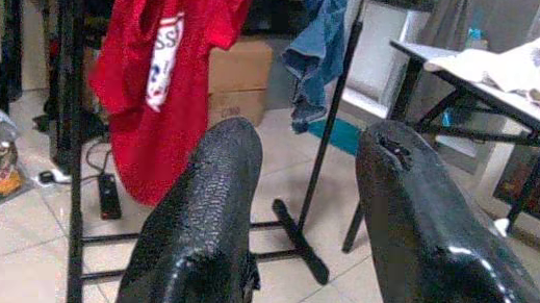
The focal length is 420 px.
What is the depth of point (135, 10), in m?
0.873
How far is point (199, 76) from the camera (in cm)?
89.5
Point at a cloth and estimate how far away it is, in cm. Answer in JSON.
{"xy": [180, 8], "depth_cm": 86.2}
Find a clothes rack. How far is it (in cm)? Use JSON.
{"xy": [305, 253], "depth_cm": 123.0}
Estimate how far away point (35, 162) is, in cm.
137.2
